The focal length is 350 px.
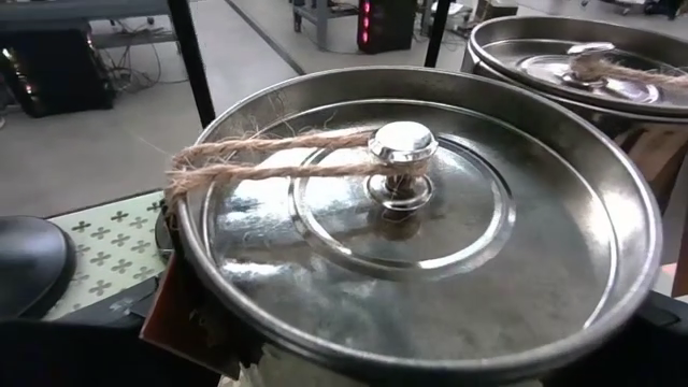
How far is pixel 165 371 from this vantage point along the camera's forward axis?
62mm

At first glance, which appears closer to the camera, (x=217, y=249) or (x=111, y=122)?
(x=217, y=249)

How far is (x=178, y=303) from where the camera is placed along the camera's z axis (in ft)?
0.218

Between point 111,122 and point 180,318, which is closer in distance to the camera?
point 180,318

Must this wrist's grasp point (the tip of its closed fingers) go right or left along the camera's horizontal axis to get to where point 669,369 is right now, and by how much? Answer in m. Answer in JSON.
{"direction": "right", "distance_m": 0.041}

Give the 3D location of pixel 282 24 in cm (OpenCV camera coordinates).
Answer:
(-67.5, -179.9, 362.8)

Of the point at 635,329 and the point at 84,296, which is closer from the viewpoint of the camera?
the point at 635,329

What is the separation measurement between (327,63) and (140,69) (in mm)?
1432

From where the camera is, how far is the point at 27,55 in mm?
1930

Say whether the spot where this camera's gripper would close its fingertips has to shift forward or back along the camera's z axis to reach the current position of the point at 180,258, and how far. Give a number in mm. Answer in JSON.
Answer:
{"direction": "back", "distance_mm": 38}

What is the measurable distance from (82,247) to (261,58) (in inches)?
119.87

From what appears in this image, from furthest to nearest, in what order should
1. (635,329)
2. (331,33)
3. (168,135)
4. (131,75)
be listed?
(331,33), (131,75), (168,135), (635,329)

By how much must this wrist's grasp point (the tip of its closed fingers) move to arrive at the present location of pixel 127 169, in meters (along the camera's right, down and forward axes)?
(-1.135, -0.156, 1.664)

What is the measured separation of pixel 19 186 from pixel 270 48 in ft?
6.935

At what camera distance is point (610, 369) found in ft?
0.214

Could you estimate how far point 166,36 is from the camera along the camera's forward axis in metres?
2.474

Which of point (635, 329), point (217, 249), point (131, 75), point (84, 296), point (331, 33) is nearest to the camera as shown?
point (635, 329)

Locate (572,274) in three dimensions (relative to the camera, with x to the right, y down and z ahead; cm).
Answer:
(5.1, 1.8, 7.8)

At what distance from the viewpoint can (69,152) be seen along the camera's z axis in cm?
185.9

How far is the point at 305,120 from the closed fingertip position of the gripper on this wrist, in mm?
60

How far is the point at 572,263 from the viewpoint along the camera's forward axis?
84 mm

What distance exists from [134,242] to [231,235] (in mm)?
90

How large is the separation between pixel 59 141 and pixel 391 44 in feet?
8.665

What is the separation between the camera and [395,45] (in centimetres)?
323.5

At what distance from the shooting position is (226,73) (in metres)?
2.632

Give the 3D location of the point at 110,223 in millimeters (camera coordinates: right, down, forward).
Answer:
(-109, 12, 159)

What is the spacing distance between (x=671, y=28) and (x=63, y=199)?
5403 millimetres
